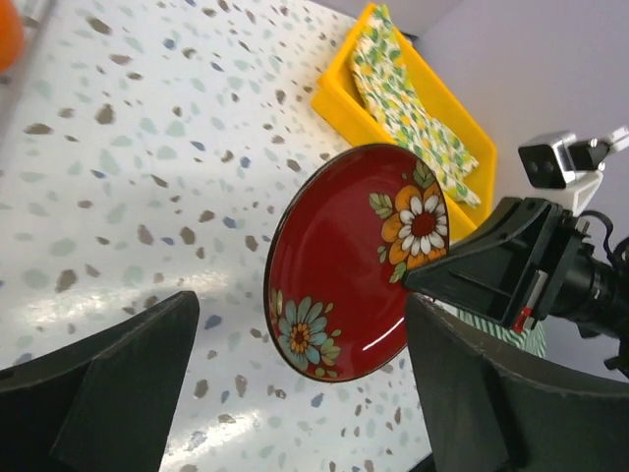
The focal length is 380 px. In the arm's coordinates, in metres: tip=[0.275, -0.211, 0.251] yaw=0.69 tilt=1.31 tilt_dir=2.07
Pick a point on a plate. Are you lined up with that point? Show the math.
Plate: pixel (344, 266)
Going straight down, the gripper lands at: (146, 358)
Error right in the image ≈ 0.070 m
Error up in the image ≈ 0.045 m
Image right, in the arm's axes = (cos(yaw), sin(yaw)) = (cos(0.69), sin(0.69)) = (0.771, 0.637)
Image up, in the arm's axes = (-sin(yaw), cos(yaw)) = (-0.637, 0.771)
Move = error right · image right + error up · image up = 0.070 · (0.771, 0.637) + 0.045 · (-0.637, 0.771) = (0.025, 0.079) m
Goal = tip + move = (0.275, -0.211) + (0.025, 0.079) = (0.300, -0.132) m
Distance to move = √(0.025² + 0.079²) = 0.083 m
Lined up (within 0.02 m)? 0.083 ≥ 0.02, so no
